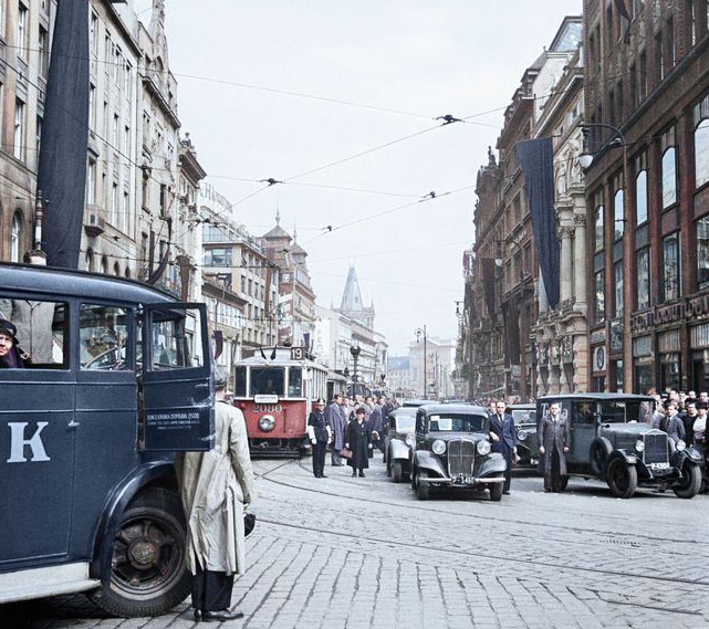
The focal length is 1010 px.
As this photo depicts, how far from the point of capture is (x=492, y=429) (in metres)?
18.8

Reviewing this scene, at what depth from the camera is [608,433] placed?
18322mm

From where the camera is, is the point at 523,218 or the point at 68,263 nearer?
the point at 68,263

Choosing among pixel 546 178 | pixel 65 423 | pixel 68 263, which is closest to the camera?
pixel 65 423

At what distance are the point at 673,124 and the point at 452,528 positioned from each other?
22.2 m

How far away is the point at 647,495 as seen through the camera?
18609 mm

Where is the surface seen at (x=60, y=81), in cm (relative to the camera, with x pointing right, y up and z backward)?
(-689, 547, -2368)

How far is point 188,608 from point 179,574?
1.15ft

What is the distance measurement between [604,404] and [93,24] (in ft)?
90.3

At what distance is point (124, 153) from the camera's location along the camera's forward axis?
4503cm

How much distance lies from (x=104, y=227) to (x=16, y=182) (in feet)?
31.0

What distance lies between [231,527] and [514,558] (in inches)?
159

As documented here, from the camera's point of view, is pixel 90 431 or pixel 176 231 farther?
pixel 176 231

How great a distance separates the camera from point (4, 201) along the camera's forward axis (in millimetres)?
28488

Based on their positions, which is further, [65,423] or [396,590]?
[396,590]

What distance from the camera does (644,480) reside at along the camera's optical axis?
17.8 metres

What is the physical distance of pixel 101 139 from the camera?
40.4m

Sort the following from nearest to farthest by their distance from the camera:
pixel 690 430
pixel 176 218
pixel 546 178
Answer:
pixel 690 430 < pixel 546 178 < pixel 176 218

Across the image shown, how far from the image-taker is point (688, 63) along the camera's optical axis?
2919 cm

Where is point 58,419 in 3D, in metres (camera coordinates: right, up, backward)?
(-2.00, -0.71, -6.84)

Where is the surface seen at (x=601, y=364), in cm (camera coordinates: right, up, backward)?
(1010, -204, -4144)

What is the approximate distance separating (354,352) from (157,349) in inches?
1705

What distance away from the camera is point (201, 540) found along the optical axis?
709cm
